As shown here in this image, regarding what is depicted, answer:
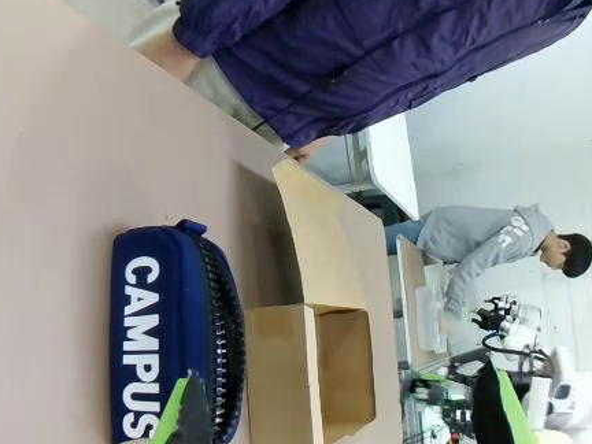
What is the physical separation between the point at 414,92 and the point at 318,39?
0.595ft

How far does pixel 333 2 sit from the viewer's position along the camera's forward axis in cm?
60.7

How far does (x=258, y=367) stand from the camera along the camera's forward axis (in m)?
0.591

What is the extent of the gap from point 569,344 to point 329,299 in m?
3.190

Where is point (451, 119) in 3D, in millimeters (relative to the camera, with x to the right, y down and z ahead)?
(1060, -702, 3234)

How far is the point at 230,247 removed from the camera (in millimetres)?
617

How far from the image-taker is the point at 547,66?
2527 millimetres

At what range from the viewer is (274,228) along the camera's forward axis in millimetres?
733

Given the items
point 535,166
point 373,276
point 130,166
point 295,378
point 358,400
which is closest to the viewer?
point 130,166

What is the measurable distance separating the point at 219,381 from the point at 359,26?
0.474 m

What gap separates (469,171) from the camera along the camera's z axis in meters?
3.583

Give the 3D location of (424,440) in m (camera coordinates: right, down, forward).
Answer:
(0.543, 0.931, 1.927)

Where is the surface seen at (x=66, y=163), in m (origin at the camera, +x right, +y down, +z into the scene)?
(-0.199, -0.051, 0.398)

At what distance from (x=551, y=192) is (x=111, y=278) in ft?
11.613

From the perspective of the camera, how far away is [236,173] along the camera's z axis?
661mm

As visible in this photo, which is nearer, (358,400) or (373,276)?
(358,400)

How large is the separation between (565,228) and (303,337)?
3291 mm

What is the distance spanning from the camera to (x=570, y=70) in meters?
2.525

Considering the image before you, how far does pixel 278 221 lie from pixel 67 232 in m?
0.398

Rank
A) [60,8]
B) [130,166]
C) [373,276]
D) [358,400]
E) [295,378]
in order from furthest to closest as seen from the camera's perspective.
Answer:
[373,276] > [358,400] > [295,378] > [130,166] > [60,8]

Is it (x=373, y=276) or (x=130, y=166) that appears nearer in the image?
(x=130, y=166)

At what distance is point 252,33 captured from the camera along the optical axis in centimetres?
68.2

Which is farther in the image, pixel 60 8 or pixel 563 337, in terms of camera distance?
pixel 563 337
